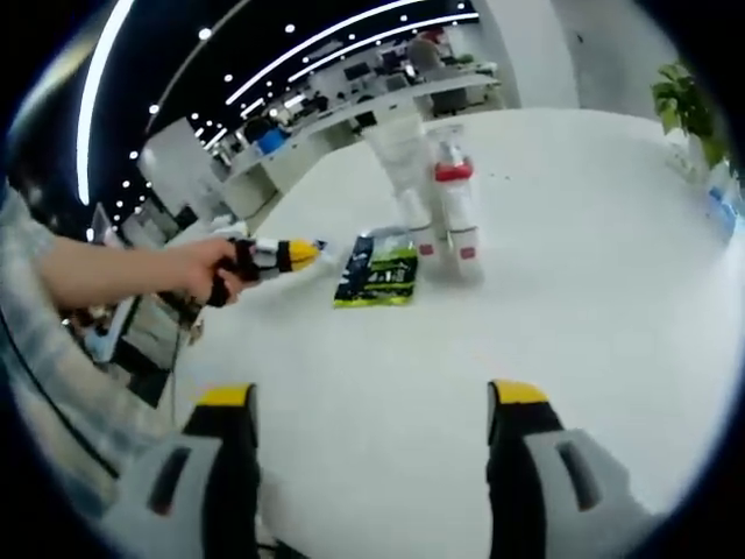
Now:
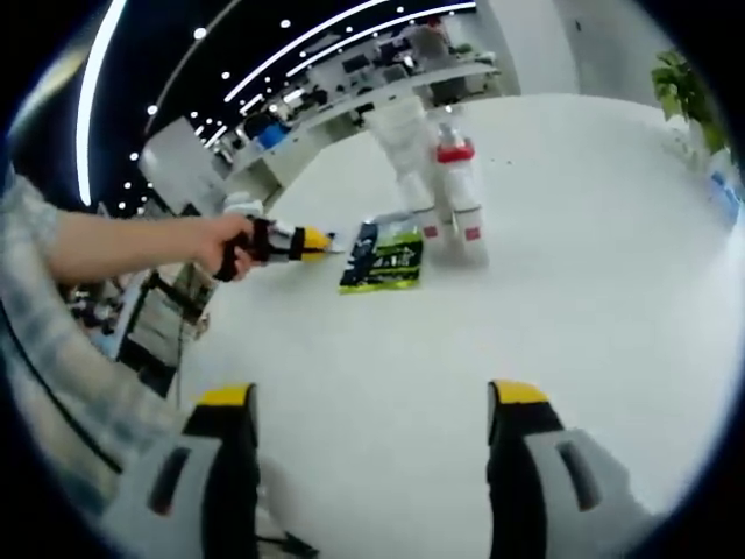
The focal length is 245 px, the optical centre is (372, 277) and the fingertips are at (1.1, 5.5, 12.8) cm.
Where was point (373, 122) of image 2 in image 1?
[373, 138]
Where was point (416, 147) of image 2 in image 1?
[415, 165]
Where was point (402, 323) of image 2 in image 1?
[395, 338]
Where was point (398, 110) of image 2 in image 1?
[399, 126]
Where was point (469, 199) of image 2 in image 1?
[465, 220]
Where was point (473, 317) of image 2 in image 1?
[467, 333]
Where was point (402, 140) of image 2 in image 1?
[401, 158]
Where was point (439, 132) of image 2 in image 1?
[438, 150]
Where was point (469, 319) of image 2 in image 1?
[463, 335]
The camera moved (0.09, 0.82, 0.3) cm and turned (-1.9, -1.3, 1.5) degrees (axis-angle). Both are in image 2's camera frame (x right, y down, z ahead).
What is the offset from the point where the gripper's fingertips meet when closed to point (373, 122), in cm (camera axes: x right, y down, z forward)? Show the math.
In image 1: (373, 138)
Lens distortion: too large to triangulate
Depth ≈ 20.4 cm
Right of the camera ≈ 0.0 cm
Down from the camera ≈ -15.1 cm
From the fingertips = (right, down, depth) − fingertips = (0.0, -15.1, 20.4) − (1.1, 5.5, 12.8) = (-1.1, -20.6, 7.6) cm
Would the fingertips close on that exact spot? no
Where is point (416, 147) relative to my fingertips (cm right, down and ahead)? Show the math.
In image 1: (415, 165)
Lens distortion: too large to triangulate
Depth ≈ 21.4 cm
Right of the camera ≈ 4.3 cm
Down from the camera ≈ -12.8 cm
From the fingertips = (right, down, depth) − fingertips = (4.3, -12.8, 21.4) − (1.1, 5.5, 12.8) = (3.2, -18.3, 8.6) cm
Would the fingertips close on that exact spot? no
